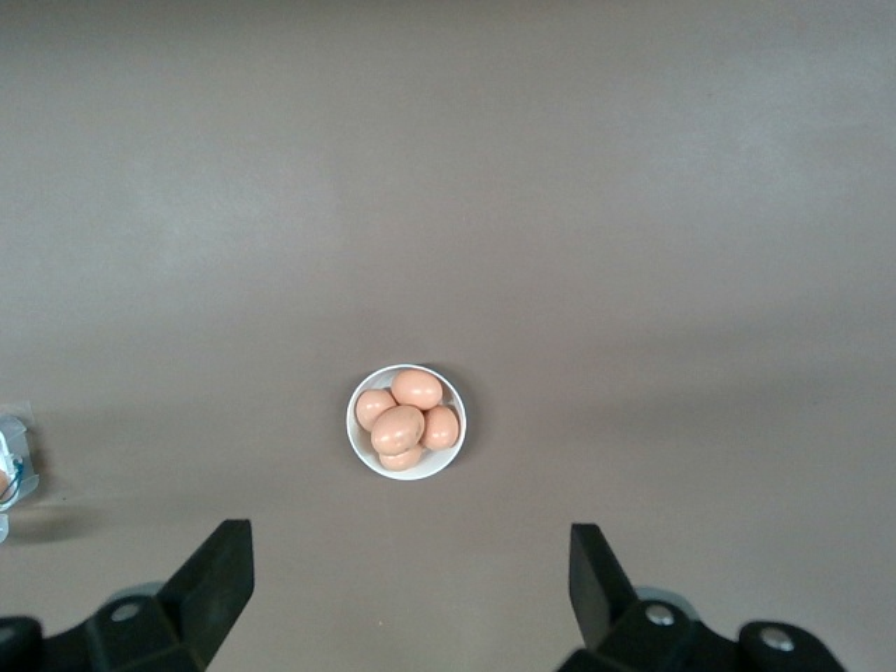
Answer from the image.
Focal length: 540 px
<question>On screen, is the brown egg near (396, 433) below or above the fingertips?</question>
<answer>In the image, the brown egg near (396, 433) is above the fingertips.</answer>
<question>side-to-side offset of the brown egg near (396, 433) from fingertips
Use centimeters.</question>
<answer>3.7 cm left, more or less.</answer>
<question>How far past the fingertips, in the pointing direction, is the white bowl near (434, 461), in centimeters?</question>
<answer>Something like 37.4 cm.</answer>
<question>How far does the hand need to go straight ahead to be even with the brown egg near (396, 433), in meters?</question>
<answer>Roughly 0.344 m ahead of the tips.</answer>
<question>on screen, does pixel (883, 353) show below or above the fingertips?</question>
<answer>In the photo, pixel (883, 353) is above the fingertips.</answer>
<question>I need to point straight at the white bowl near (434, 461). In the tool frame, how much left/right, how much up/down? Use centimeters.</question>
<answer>It's 0.2 cm left and 10.9 cm down in the gripper's frame.</answer>
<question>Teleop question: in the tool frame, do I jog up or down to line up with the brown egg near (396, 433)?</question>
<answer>In gripper coordinates, the vertical direction toward the brown egg near (396, 433) is down.</answer>
